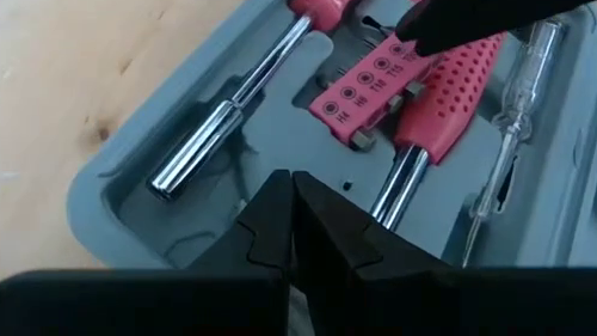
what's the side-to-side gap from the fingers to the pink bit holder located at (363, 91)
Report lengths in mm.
Something like 26 mm right.

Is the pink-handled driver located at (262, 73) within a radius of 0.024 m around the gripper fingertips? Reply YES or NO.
NO

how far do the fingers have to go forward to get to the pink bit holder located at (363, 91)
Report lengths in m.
About 0.026 m.

